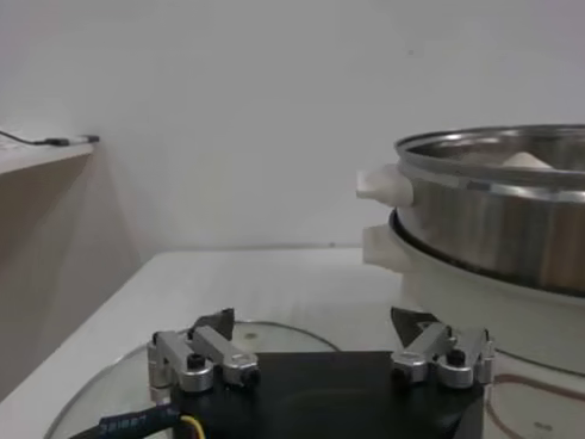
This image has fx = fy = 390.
Is the steamer at <540, 246> nearer to the point the photo was taken from than the spot at pixel <172, 79>? (yes/no) Answer: yes
What's the camera's distance to the white table at <254, 286> in cm? Answer: 58.4 cm
How much distance lies between the spot at pixel <172, 79> and the steamer at <540, 246>, point to point in cm? Answer: 59.5 cm
I need the actual distance from the white table at <254, 286> to the spot at pixel <296, 199>, not the on-screen one. In cm, please. Answer: 18.7 cm
Based on this photo, what's the distance between the spot at pixel <378, 230> and the spot at pixel <412, 69> in cm? Answer: 35.1 cm
Distance of the spot at pixel <378, 230> from the lens in cm? Answer: 38.4 cm
distance from camera to the spot at pixel <412, 69> in cm? Answer: 61.3 cm
